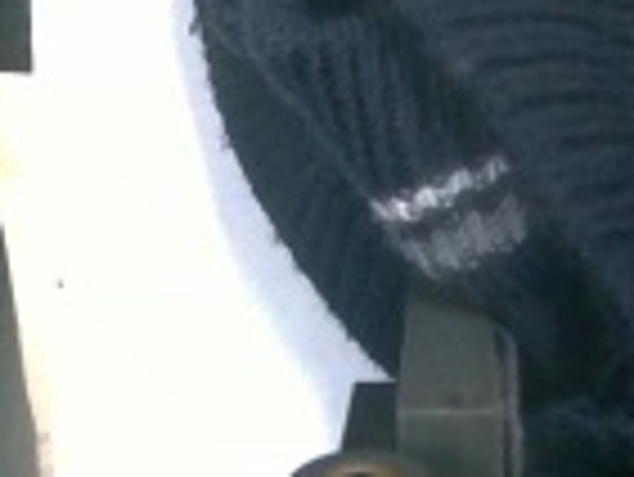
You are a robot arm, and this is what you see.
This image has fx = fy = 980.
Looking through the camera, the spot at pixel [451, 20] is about 9.4 centimeters away.
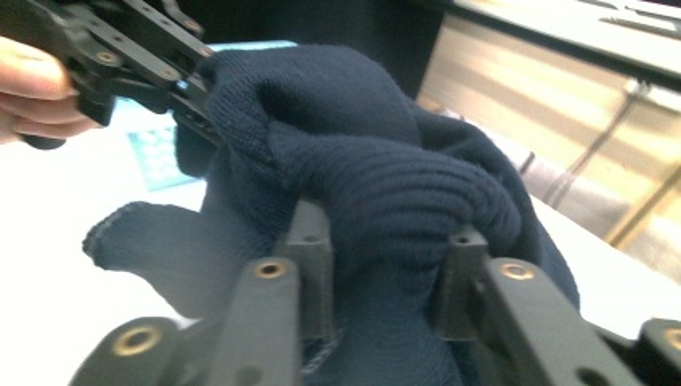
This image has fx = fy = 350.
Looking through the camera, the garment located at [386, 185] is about 8.5 centimeters away.
